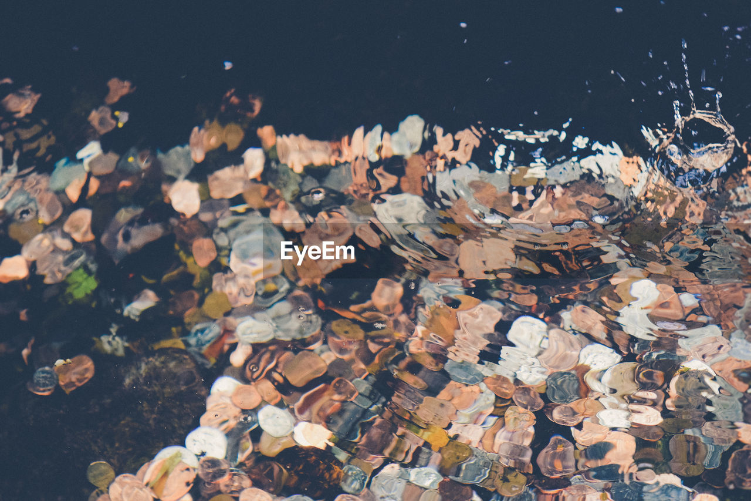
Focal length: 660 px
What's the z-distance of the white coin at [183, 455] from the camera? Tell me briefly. Measured from the camera, the white coin at [183, 455] is 34.6 cm away.
